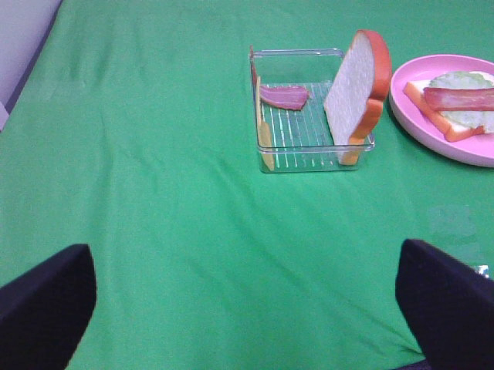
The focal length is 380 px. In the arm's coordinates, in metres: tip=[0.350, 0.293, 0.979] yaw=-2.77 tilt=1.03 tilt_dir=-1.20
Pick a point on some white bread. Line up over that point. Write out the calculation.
White bread: pixel (357, 94)
Where the gripper would land: below the image
Offset right in the image ≈ 0.127 m
Offset up in the image ≈ 0.274 m
Image right, in the arm's axes = (cos(yaw), sin(yaw)) = (cos(-2.77), sin(-2.77)) = (-0.932, -0.363)
Image up, in the arm's axes = (-sin(yaw), cos(yaw)) = (0.363, -0.932)
Move = offset right × image right + offset up × image up = 0.127 × (-0.932, -0.363) + 0.274 × (0.363, -0.932) = (-0.019, -0.301) m
New position = tip + move = (0.350, 0.293) + (-0.019, -0.301) = (0.331, -0.008) m
Length of the move = √((-0.019)² + (-0.301)²) = 0.302 m
Lined up already (within 0.02 m)? 0.302 ≥ 0.02, so no
